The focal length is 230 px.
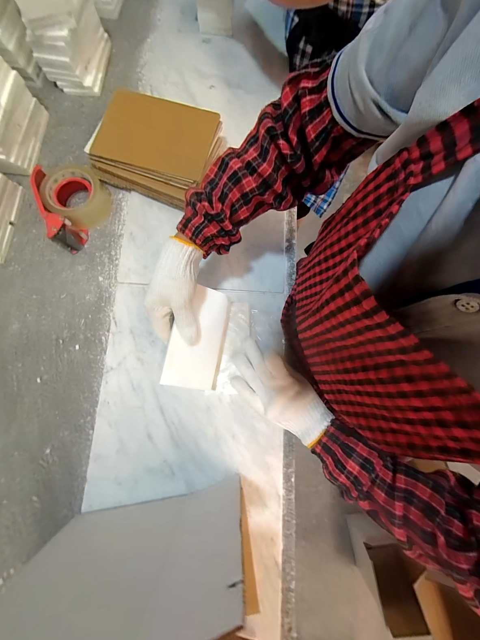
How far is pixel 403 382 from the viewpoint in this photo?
0.159 meters

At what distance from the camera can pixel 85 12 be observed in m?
0.483

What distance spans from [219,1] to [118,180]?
466 mm

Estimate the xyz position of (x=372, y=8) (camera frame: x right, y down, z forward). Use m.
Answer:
(0.225, -0.527, 0.389)

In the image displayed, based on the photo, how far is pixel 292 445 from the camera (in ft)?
1.249

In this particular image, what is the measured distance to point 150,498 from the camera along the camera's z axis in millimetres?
349

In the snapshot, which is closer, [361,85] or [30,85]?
[361,85]

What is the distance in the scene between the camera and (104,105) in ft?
1.687

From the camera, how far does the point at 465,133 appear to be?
0.130 meters

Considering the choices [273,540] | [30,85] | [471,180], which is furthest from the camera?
[30,85]

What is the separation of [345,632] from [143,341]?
1.570 metres

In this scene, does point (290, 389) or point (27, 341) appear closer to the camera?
point (290, 389)

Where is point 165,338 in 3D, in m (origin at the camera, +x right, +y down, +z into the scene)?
(-0.105, 0.026, 0.325)

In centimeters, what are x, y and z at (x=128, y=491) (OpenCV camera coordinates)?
(-17.1, 26.1, 35.1)

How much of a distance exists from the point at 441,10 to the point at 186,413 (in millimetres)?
470

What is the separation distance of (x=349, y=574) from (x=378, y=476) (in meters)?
1.291

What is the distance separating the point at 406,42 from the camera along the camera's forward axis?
0.516 ft

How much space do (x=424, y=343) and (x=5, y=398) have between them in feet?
1.893

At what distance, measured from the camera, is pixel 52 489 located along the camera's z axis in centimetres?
35.8

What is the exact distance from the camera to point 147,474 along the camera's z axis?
35.6cm

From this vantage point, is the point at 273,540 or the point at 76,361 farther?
the point at 76,361

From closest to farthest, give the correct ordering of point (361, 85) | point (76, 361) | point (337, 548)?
1. point (361, 85)
2. point (76, 361)
3. point (337, 548)

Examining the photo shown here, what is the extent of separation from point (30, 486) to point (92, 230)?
446mm
